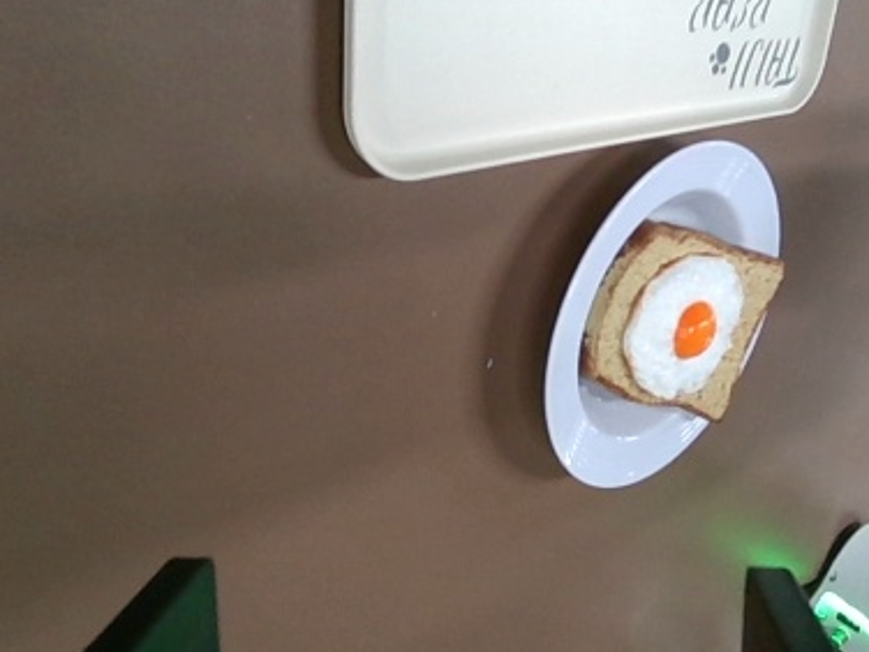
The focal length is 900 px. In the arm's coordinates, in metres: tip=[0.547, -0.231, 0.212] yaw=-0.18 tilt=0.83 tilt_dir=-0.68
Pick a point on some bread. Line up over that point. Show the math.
Bread: at (657, 246)
Where the gripper would land: (67, 267)
Offset right in the picture ≈ 0.294 m
Offset up in the picture ≈ -0.082 m (as if seen from straight overhead; perspective puts the point's pixel above the landing spot)
Picture right, in the arm's axes = (cos(yaw), sin(yaw)) = (cos(-0.18), sin(-0.18)) = (0.984, -0.179)
Picture up, in the arm's axes = (-sin(yaw), cos(yaw)) = (0.179, 0.984)
Move = offset right * picture right + offset up * picture up = 0.294 * (0.984, -0.179) + (-0.082) * (0.179, 0.984) = (0.275, -0.133) m
Goal = tip + move = (0.547, -0.231) + (0.275, -0.133) = (0.822, -0.364) m
Length of the move = sqrt(0.275^2 + (-0.133)^2) = 0.305 m
Lined up to begin with (within 0.02 m)? 0.305 >= 0.02, so no
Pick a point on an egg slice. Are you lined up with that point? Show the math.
Egg slice: at (682, 322)
Where the gripper would land: (67, 267)
Offset right in the picture ≈ 0.304 m
Offset up in the picture ≈ -0.130 m
Picture right, in the arm's axes = (cos(yaw), sin(yaw)) = (cos(-0.18), sin(-0.18)) = (0.984, -0.179)
Picture up, in the arm's axes = (-sin(yaw), cos(yaw)) = (0.179, 0.984)
Move = offset right * picture right + offset up * picture up = 0.304 * (0.984, -0.179) + (-0.130) * (0.179, 0.984) = (0.276, -0.182) m
Goal = tip + move = (0.547, -0.231) + (0.276, -0.182) = (0.823, -0.413) m
Length of the move = sqrt(0.276^2 + (-0.182)^2) = 0.331 m
Lined up (within 0.02 m)? 0.331 >= 0.02, so no
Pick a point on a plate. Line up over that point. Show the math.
Plate: at (712, 188)
Where the gripper would land: (67, 267)
Offset right in the picture ≈ 0.341 m
Offset up in the picture ≈ -0.059 m (as if seen from straight overhead; perspective puts the point's pixel above the landing spot)
Picture right, in the arm's axes = (cos(yaw), sin(yaw)) = (cos(-0.18), sin(-0.18)) = (0.984, -0.179)
Picture up, in the arm's axes = (-sin(yaw), cos(yaw)) = (0.179, 0.984)
Move = offset right * picture right + offset up * picture up = 0.341 * (0.984, -0.179) + (-0.059) * (0.179, 0.984) = (0.325, -0.119) m
Goal = tip + move = (0.547, -0.231) + (0.325, -0.119) = (0.872, -0.350) m
Length of the move = sqrt(0.325^2 + (-0.119)^2) = 0.346 m
Lined up to begin with (within 0.02 m)? 0.346 >= 0.02, so no
